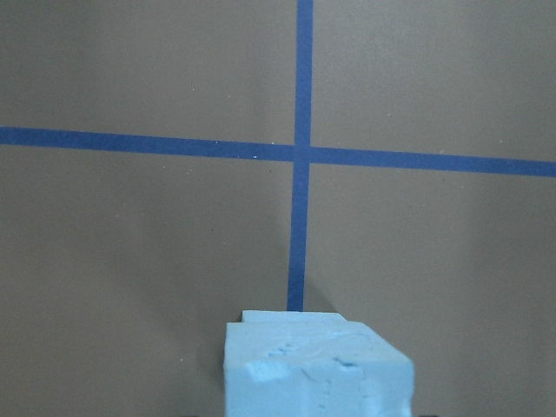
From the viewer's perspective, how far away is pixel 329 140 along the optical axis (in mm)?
247

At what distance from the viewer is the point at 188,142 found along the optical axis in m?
0.237

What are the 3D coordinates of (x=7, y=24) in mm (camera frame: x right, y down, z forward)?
(-152, -104, 224)

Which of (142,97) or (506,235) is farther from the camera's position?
(506,235)

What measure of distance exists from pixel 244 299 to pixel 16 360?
0.131 meters

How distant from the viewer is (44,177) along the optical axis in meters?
0.227

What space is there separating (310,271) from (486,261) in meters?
0.116

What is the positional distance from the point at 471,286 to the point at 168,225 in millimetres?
193

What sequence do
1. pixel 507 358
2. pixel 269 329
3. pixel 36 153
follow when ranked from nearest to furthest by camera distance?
pixel 269 329
pixel 36 153
pixel 507 358

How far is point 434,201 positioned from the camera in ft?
0.839

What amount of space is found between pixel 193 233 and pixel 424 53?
183 millimetres

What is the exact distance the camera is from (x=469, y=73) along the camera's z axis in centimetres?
25.9

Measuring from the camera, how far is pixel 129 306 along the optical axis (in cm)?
23.2

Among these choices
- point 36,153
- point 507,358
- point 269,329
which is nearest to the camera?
point 269,329

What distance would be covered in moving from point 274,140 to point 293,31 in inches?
2.64

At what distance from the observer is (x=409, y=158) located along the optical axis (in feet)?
0.832

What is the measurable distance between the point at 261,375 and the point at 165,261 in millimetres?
118

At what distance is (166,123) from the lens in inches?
9.25

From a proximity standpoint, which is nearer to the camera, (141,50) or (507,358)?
(141,50)

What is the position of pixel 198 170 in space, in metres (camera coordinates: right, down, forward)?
(-0.047, -0.023, 0.237)

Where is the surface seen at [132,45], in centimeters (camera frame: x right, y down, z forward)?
(-8.4, -9.5, 23.3)

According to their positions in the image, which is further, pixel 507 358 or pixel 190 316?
pixel 507 358

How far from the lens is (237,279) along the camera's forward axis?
0.240 m
